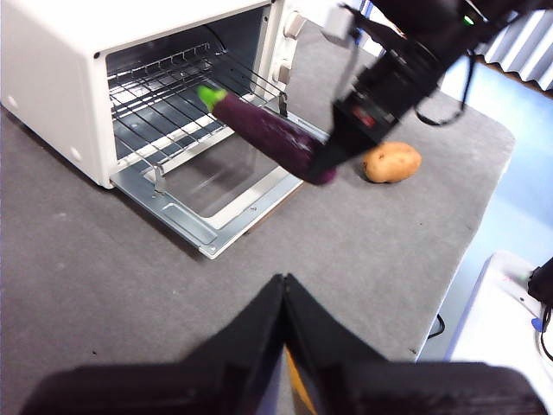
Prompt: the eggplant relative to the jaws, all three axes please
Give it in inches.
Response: left 0.2 inches, up 0.0 inches, forward 10.9 inches

